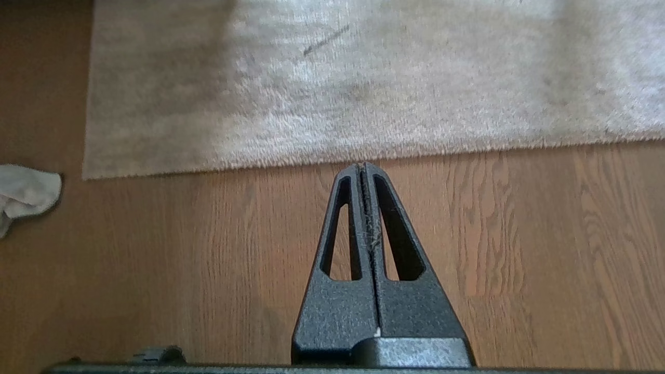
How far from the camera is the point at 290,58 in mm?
697

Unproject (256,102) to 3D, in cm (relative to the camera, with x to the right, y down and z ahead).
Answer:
(-15.7, -18.3, 68.4)

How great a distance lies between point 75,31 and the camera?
0.737 m

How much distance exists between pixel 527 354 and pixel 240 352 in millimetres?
513

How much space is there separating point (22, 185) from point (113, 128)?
0.639ft

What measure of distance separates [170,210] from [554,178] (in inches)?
29.74

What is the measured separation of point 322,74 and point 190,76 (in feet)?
0.911

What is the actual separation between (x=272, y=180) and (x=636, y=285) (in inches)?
27.76

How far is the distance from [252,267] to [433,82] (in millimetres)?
515

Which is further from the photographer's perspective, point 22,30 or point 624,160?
point 22,30

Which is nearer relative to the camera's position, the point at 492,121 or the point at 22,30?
the point at 492,121

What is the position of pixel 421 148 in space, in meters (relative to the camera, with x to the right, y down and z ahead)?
(0.173, -0.082, 0.652)

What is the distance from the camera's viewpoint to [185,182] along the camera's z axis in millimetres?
673

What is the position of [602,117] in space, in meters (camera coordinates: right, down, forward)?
(0.531, -0.145, 0.651)

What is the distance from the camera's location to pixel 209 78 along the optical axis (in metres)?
0.697

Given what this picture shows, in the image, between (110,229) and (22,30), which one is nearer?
(110,229)

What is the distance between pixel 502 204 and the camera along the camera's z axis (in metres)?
0.633

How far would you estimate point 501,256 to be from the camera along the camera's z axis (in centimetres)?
61.6

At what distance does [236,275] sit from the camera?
638 mm

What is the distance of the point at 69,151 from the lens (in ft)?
2.277

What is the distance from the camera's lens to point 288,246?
0.642 metres
